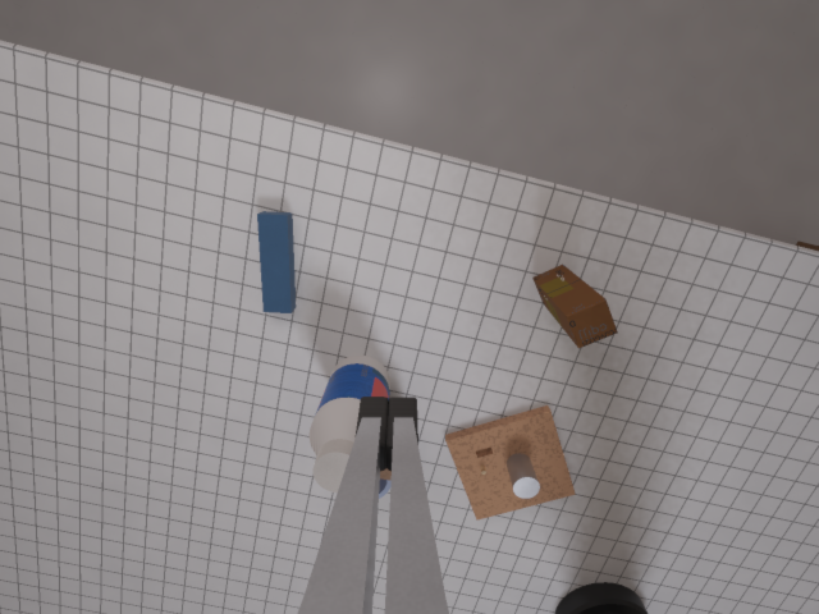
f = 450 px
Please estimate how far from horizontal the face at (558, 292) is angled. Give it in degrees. 90
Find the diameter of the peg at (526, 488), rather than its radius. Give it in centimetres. 2.1
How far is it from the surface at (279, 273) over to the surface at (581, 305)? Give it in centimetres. 20.9
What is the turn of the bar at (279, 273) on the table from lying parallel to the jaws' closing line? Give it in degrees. 88
